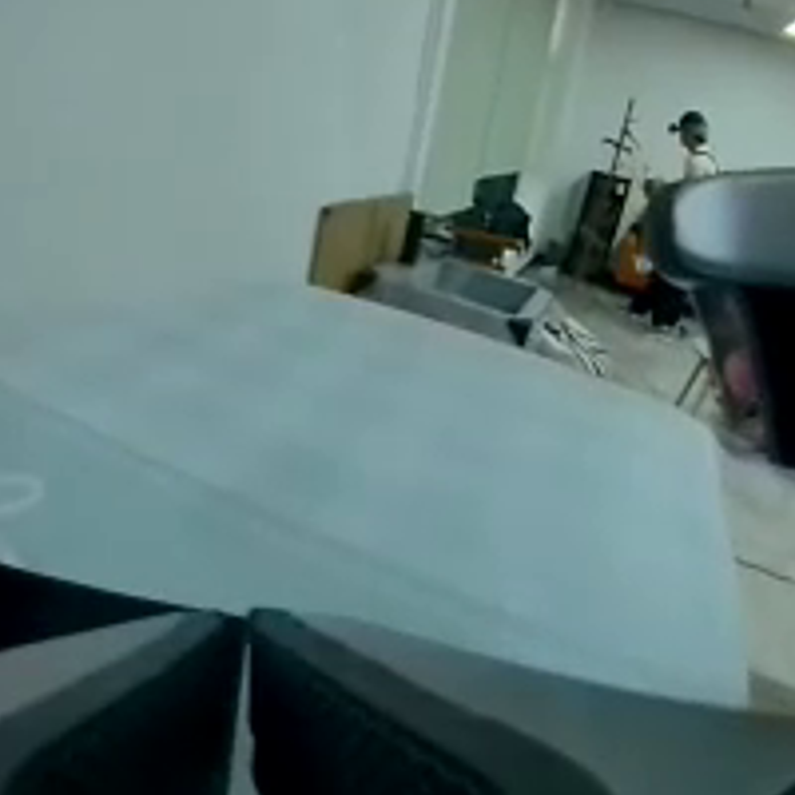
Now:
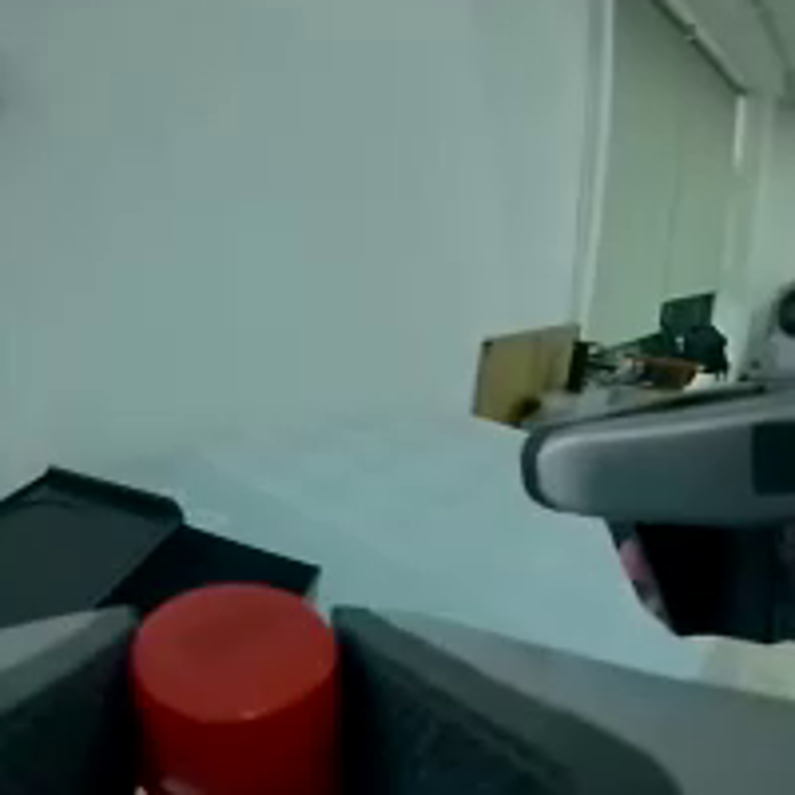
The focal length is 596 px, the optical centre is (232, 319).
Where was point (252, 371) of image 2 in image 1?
[58, 244]
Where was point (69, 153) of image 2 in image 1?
out of view
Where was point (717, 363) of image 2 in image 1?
[522, 240]
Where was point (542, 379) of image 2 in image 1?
[377, 249]
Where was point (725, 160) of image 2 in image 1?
[542, 49]
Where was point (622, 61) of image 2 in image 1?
out of view
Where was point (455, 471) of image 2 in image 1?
[352, 363]
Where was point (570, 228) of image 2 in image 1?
[410, 93]
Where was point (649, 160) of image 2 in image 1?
[480, 37]
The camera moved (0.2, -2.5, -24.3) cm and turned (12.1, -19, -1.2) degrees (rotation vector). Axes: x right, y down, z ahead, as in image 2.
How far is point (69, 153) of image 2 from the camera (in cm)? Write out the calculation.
In image 1: out of view, so can't triangulate
Depth by eye ≈ 84.4 cm
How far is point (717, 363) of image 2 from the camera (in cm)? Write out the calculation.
In image 1: (522, 240)
Lens distortion: too large to triangulate
Depth by eye ≈ 335.8 cm
